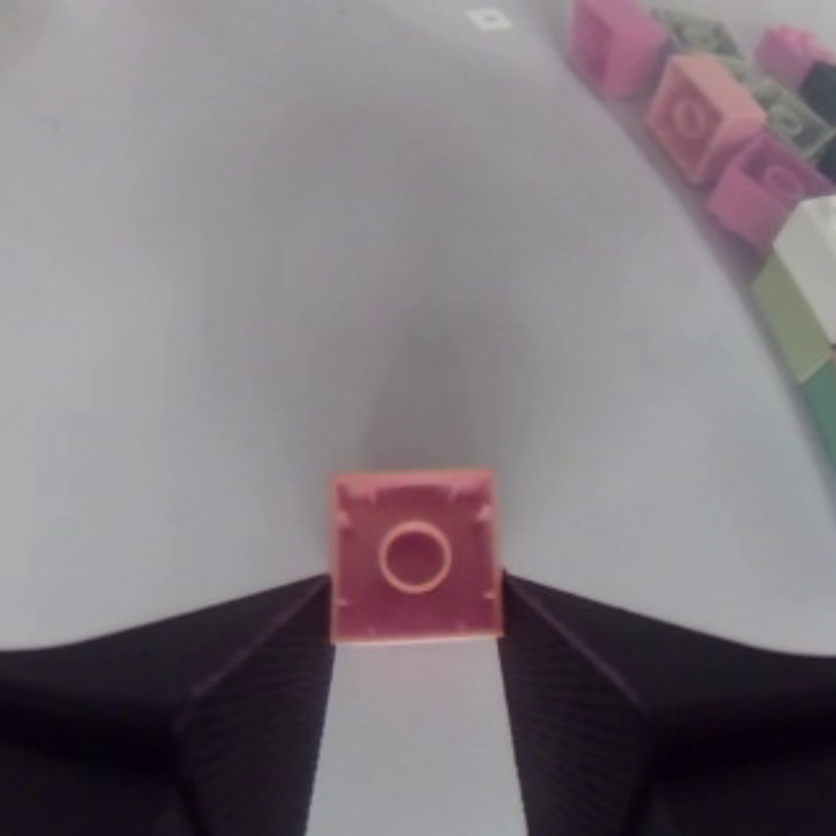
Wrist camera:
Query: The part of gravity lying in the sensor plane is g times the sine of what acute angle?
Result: about 22°
